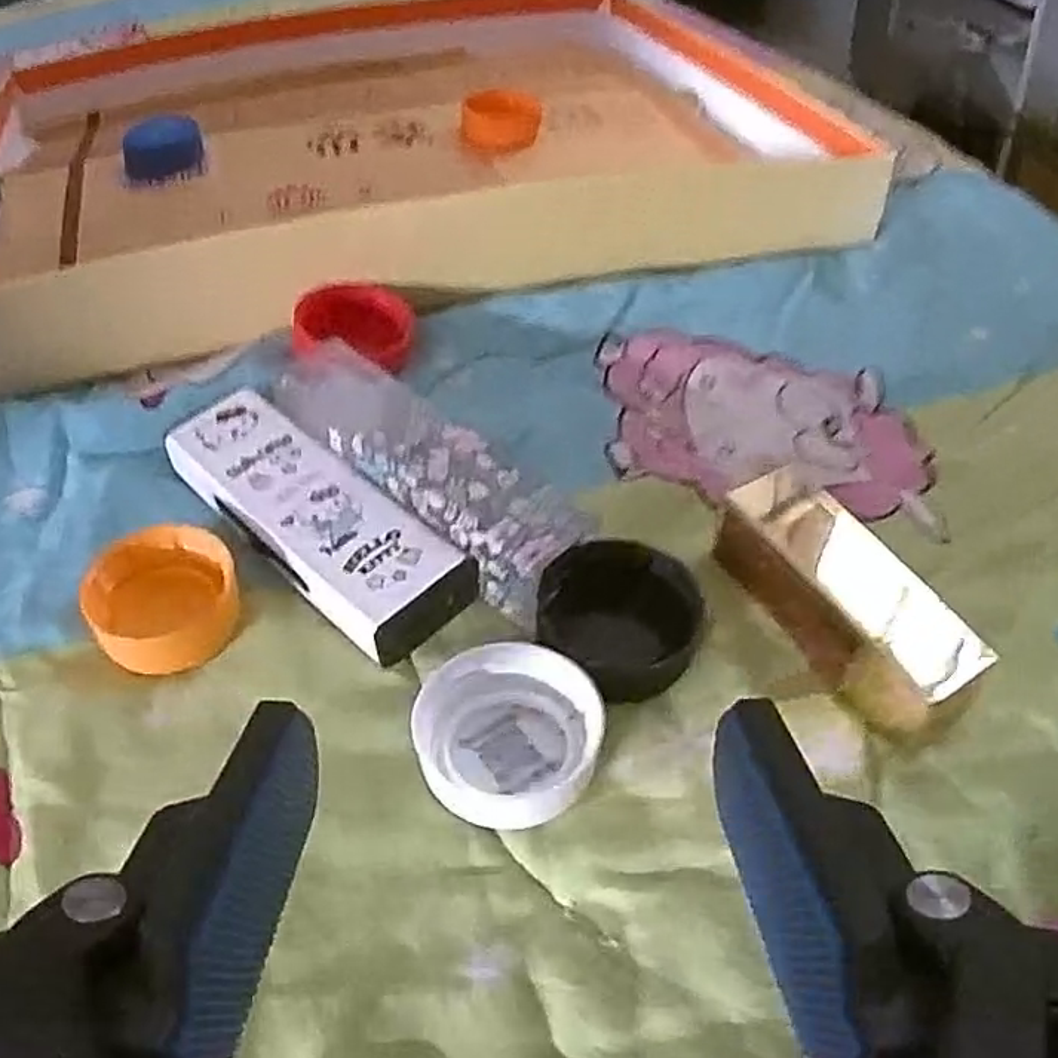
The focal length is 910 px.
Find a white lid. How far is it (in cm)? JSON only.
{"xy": [509, 721], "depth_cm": 14.7}
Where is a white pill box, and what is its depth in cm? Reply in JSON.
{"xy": [352, 548], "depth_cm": 16.9}
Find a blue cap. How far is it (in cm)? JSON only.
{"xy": [162, 146], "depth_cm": 29.0}
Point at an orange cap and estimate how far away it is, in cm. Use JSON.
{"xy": [162, 595], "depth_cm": 16.5}
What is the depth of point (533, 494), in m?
0.170
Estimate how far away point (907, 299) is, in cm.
26.1
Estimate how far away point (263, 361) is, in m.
0.218
